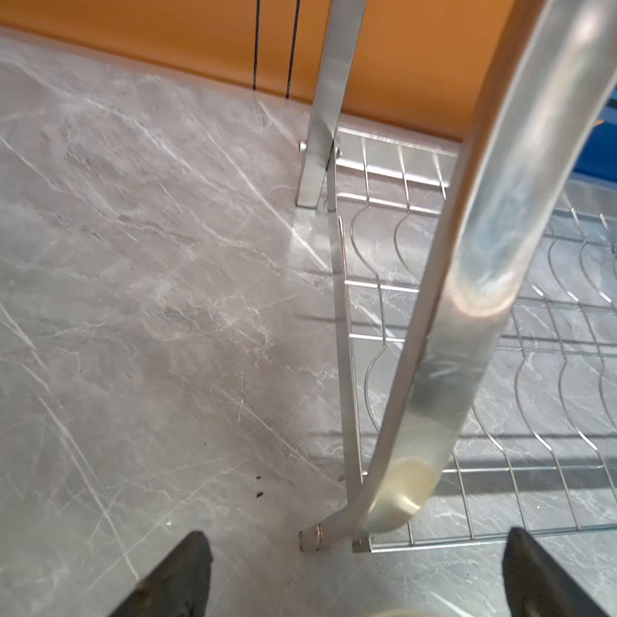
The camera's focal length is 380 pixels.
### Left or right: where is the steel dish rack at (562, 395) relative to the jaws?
Right, that's it.

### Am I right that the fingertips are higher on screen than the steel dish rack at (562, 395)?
No.

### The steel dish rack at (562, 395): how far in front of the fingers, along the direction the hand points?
Around 21.2 cm forward.

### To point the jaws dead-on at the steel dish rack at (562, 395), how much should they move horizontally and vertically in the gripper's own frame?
The gripper should go 17.7 cm right and 10.7 cm down.

